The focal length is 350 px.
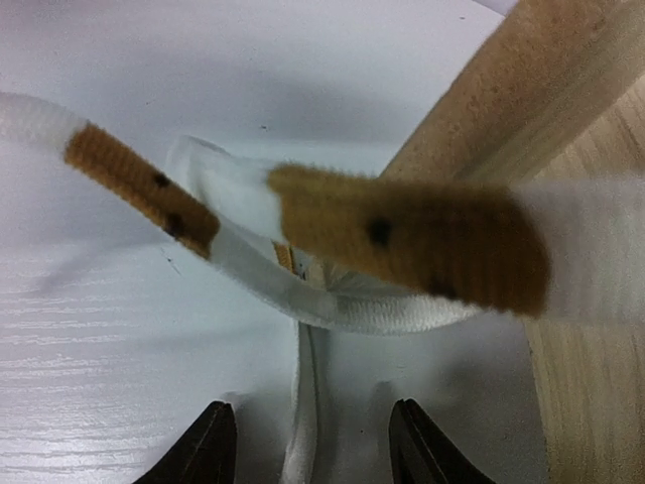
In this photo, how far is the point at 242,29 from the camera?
17.7 centimetres

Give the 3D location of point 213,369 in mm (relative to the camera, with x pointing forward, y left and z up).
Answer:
(101, 32, -40)

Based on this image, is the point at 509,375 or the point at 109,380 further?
the point at 509,375

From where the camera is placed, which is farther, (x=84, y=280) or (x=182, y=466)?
(x=84, y=280)

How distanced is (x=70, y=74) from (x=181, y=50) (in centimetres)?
6.1

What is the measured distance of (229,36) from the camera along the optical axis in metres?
0.171

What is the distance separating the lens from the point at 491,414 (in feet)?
0.402

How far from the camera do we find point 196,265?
0.114 meters

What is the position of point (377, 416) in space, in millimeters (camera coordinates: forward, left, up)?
(110, -22, -61)

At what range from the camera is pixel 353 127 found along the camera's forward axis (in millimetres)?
165

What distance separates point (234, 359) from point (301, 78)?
14.3 cm

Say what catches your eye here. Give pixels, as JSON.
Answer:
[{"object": "white tie", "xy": [300, 429]}]

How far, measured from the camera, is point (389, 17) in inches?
9.55

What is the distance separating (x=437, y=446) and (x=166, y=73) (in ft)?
0.599

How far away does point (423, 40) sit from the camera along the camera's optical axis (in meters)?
0.241

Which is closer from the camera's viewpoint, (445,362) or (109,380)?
(109,380)

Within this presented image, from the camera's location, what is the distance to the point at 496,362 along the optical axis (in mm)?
134

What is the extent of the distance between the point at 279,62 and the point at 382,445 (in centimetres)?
18.7
